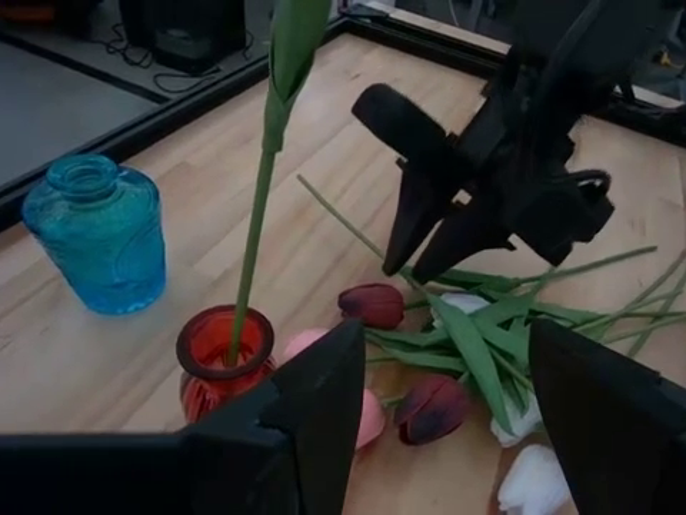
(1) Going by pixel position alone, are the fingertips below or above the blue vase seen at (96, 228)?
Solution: Below.
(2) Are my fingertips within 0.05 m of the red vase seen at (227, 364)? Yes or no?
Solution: No.
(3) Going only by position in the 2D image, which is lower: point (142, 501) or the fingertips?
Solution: Point (142, 501).
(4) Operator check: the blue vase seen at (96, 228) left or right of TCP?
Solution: left
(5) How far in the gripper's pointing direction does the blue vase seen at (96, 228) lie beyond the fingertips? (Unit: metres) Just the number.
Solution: 0.155
